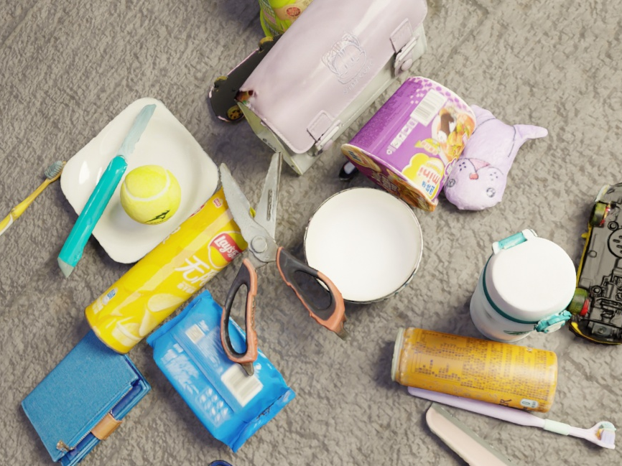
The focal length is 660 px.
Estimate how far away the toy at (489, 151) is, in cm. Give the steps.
Edges: (491, 113), (459, 209)
Physical size ≈ 10.2 cm
Size in the image = √((491 - 459)² + (209 - 113)²) = 101 px
Depth = focal length × physical size / size in the image = 660 × 10.2 / 101 = 66.7 cm
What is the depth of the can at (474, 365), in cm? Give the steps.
Edges: (392, 353), (557, 383)
Physical size ≈ 16.0 cm
Size in the image = √((557 - 392)² + (383 - 353)²) = 168 px
Depth = focal length × physical size / size in the image = 660 × 16.0 / 168 = 62.9 cm
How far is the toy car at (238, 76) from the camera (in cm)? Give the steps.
Edges: (266, 36), (226, 122)
Physical size ≈ 10.8 cm
Size in the image = √((266 - 226)² + (122 - 36)²) = 95 px
Depth = focal length × physical size / size in the image = 660 × 10.8 / 95 = 75.0 cm
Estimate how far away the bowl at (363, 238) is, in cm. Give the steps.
Edges: (302, 243), (423, 243)
Physical size ≈ 12.3 cm
Size in the image = 423 - 302 = 121 px
Depth = focal length × physical size / size in the image = 660 × 12.3 / 121 = 67.1 cm
